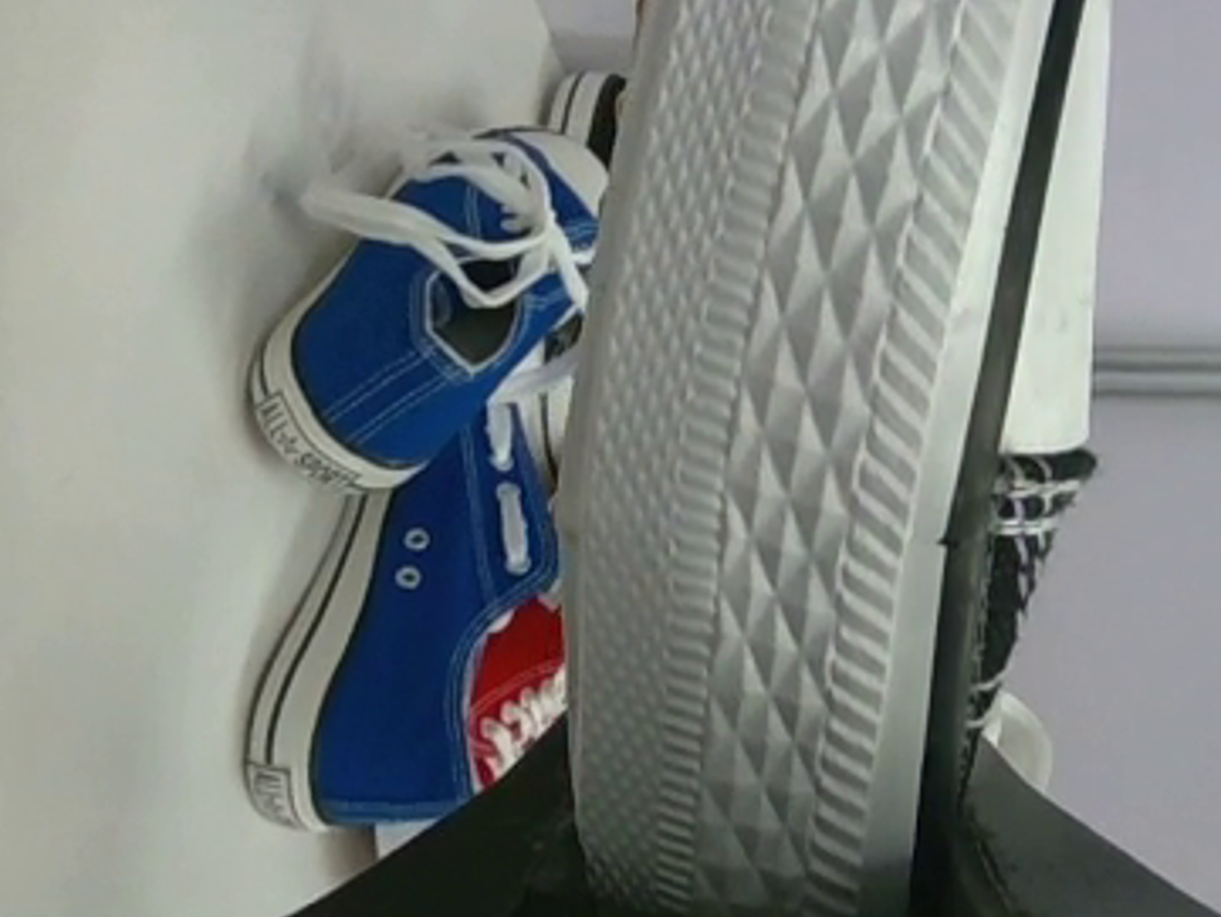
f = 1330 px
Prompt: From the camera's view, does putting your hand on the right side of the grey diamond-pattern sole and pushing move the grey diamond-pattern sole toward the blue shoe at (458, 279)?
Response: yes

Prompt: After a horizontal mirror of the image, is the grey diamond-pattern sole found to the right or left of the blue shoe?
Response: left

Prompt: Which would a lidar pulse from the camera bounce back from later: the blue shoe or the grey diamond-pattern sole?
Response: the blue shoe

Prompt: Moving at the same steady speed straight from the camera, which could the gripper reach last, the grey diamond-pattern sole or the blue shoe?
Response: the blue shoe

